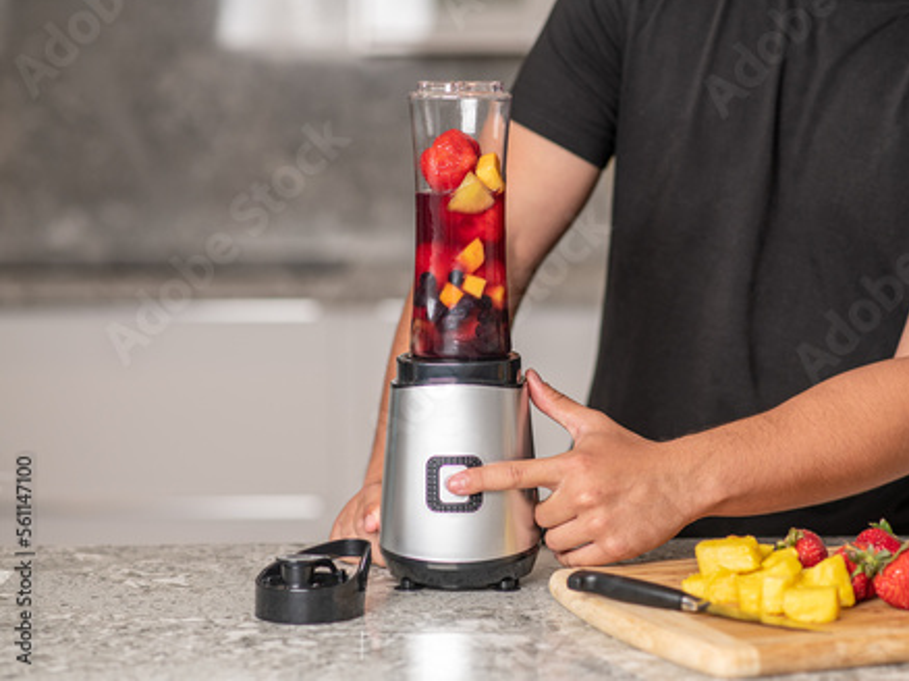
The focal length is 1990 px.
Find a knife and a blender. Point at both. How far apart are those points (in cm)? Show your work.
Knife: at (669, 598), depth: about 139.3 cm
Blender: at (459, 360), depth: about 148.3 cm
Difference in the image plane: about 22.3 cm
Depth difference = 148.3 - 139.3 = 9.0 cm
Straight-line distance = sqrt(difference in the image plane^2 + depth difference^2) = sqrt(22.3^2 + 9.0^2) = 24.0 cm
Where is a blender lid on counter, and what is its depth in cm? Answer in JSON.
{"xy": [314, 584], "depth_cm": 143.4}
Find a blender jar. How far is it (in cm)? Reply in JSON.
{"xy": [459, 221], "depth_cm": 149.4}
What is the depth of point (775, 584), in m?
1.390
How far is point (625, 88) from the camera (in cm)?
190.7
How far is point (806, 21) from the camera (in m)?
1.860
